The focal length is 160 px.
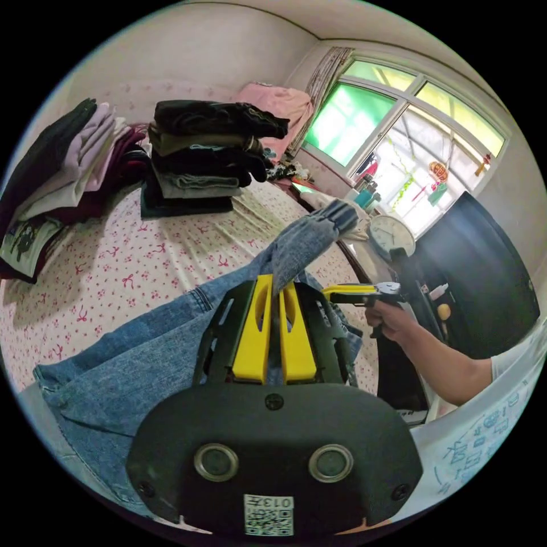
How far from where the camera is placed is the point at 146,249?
0.28 m

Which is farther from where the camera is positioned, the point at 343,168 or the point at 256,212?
the point at 343,168

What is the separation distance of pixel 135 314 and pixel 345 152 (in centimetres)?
194.5

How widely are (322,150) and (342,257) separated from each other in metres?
1.56

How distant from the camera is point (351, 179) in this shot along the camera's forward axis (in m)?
1.26

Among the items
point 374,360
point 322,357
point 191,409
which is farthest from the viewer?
point 374,360

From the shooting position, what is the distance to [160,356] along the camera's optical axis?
0.17m

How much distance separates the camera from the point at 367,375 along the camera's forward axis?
35.1 cm

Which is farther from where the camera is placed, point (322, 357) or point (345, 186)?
point (345, 186)

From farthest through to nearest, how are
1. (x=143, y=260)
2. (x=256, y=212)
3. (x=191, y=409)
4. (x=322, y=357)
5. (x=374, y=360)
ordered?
(x=256, y=212), (x=374, y=360), (x=143, y=260), (x=322, y=357), (x=191, y=409)

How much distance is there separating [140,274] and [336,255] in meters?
0.64

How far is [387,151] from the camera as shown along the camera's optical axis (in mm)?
2683

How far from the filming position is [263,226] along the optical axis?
50.5 centimetres

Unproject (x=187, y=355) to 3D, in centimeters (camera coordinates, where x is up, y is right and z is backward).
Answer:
(-11.0, -12.5, -19.2)

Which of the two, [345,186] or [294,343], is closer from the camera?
[294,343]

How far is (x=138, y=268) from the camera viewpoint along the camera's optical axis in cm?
25.4

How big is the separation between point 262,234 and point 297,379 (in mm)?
459

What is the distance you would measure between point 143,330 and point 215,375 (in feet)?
0.69

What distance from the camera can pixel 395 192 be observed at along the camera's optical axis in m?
3.00

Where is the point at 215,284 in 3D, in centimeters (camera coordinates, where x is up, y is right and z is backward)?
(-1.2, -10.7, -27.5)

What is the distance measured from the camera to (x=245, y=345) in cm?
7.1

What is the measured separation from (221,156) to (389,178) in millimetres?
4555

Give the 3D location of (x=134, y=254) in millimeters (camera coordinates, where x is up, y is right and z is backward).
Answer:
(49, -301, -261)
